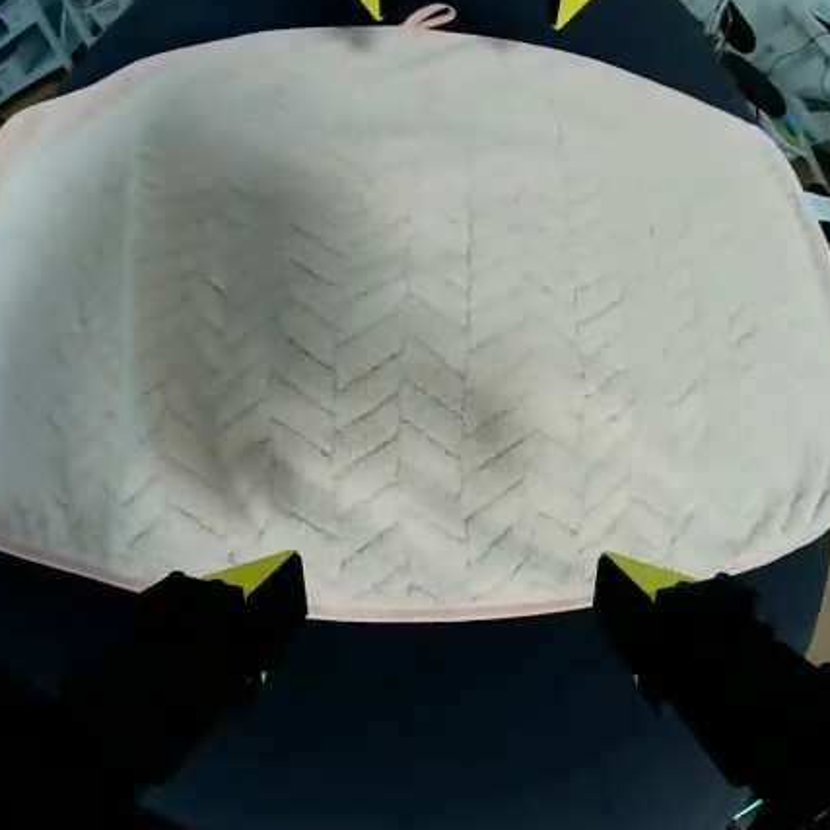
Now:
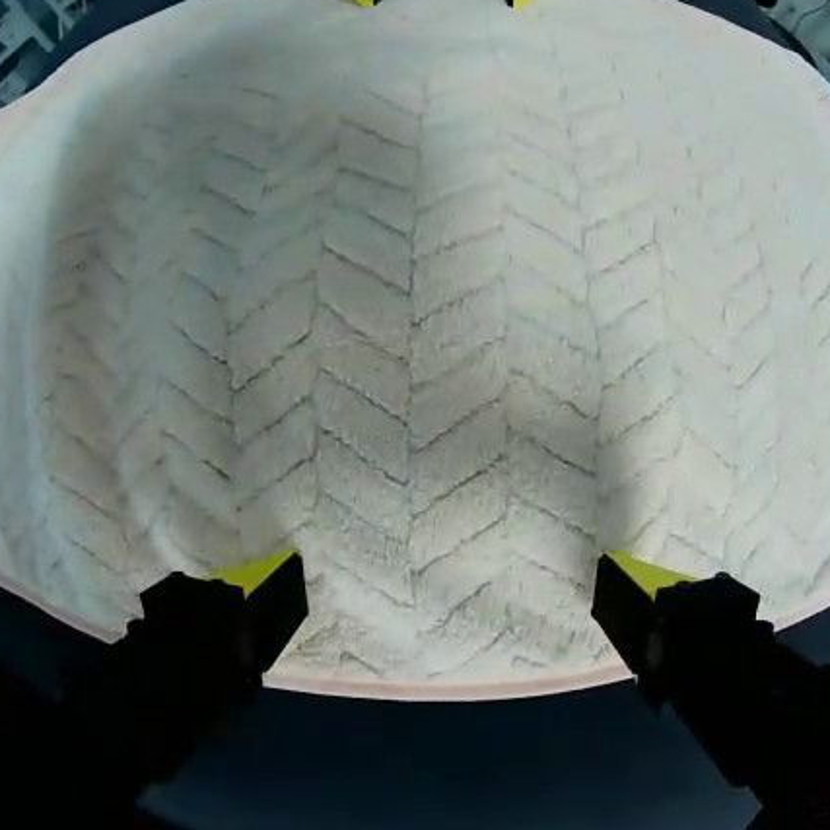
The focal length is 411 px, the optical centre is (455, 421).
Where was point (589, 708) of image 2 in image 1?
[578, 637]
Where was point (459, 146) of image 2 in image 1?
[490, 223]
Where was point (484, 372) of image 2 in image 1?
[507, 386]
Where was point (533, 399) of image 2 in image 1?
[538, 405]
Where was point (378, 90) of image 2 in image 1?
[428, 166]
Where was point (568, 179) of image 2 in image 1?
[564, 253]
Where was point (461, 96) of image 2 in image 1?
[490, 179]
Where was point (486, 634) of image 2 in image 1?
[507, 568]
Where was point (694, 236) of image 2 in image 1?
[649, 294]
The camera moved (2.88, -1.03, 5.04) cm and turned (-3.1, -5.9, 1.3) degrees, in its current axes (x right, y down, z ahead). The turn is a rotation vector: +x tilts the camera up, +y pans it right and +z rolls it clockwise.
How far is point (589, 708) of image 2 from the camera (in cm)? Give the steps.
Same point in image 1: (578, 637)
Lens distortion: too large to triangulate
Depth by eye ≈ 10.9 cm
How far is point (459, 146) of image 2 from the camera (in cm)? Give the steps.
Same point in image 1: (490, 223)
Lens distortion: too large to triangulate
Depth by eye ≈ 10.9 cm
